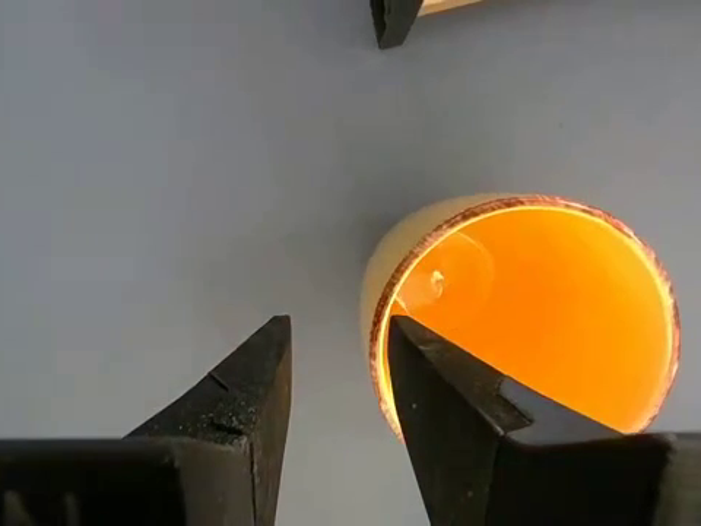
(1) Between the surface at column 472, row 148 and the surface at column 308, row 298, how far is it? A rough figure will do. Use a full sentence.
Solution: The estimated distance from the surface at column 472, row 148 to the surface at column 308, row 298 is 4 inches.
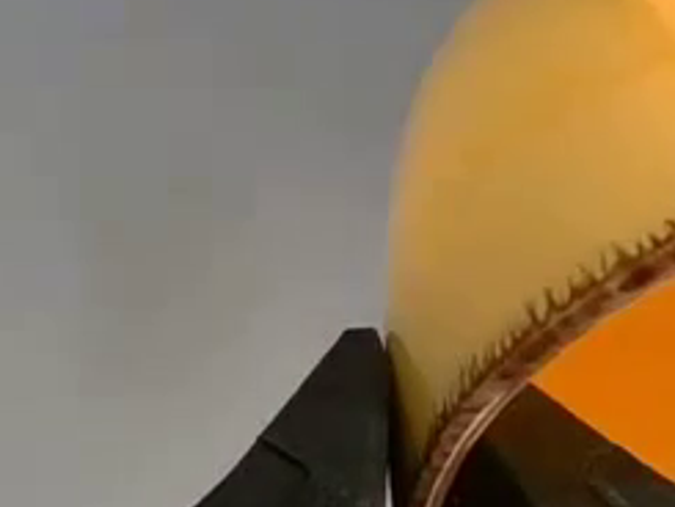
(2) Between the surface at column 323, row 169 and the surface at column 516, row 326, how far is it? A rough figure will do. Use a full sentence.
Solution: The estimated distance from the surface at column 323, row 169 to the surface at column 516, row 326 is 6 inches.
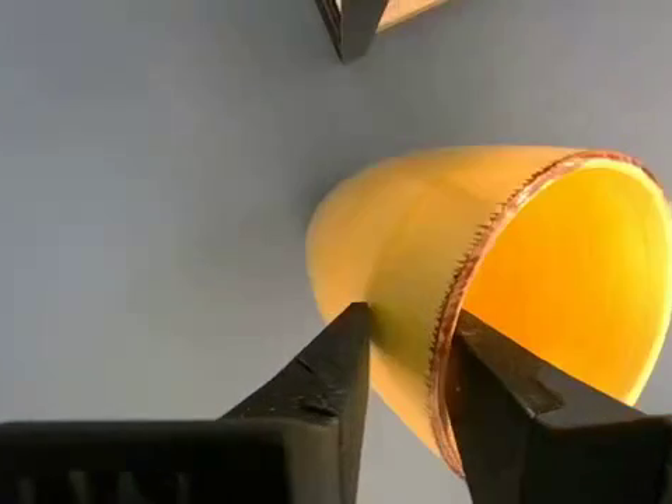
(3) Between the surface at column 84, row 55 and the surface at column 193, row 147, how far is it? A rough figure will do. Use a full sentence.
Solution: The estimated distance from the surface at column 84, row 55 to the surface at column 193, row 147 is 2 inches.
